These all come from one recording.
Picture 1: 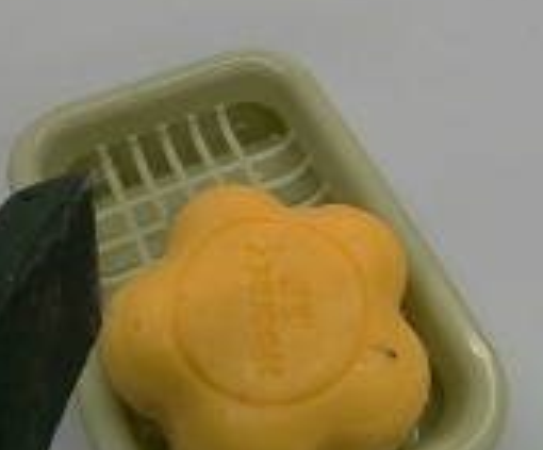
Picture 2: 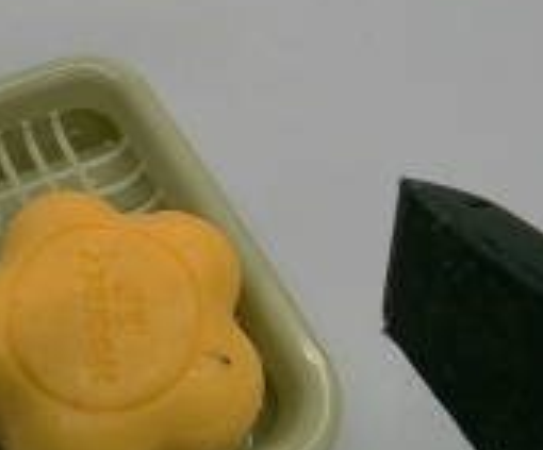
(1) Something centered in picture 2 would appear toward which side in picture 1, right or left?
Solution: right
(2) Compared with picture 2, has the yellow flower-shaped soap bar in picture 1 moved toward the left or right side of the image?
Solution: right
